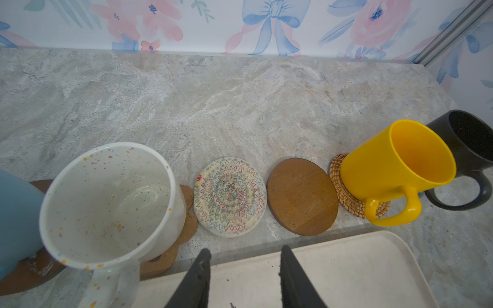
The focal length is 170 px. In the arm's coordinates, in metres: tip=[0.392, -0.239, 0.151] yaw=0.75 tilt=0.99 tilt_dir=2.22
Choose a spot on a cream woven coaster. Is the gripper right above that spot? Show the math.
Cream woven coaster: pixel (230, 197)
Going straight down, the gripper lands at: (225, 261)
Error right in the image ≈ 0.005 m
Error up in the image ≈ 0.072 m
Image right, in the arm's axes = (cos(yaw), sin(yaw)) = (cos(0.75), sin(0.75)) = (0.732, 0.682)
Image up, in the arm's axes = (-sin(yaw), cos(yaw)) = (-0.682, 0.732)
Move = error right × image right + error up × image up = 0.005 × (0.732, 0.682) + 0.072 × (-0.682, 0.732) = (-0.045, 0.056) m
New position = tip + move = (0.392, -0.239) + (-0.045, 0.056) = (0.347, -0.183) m
Distance to move = √((-0.045)² + 0.056²) = 0.072 m
Lined up (within 0.02 m)? 0.072 ≥ 0.02, so no
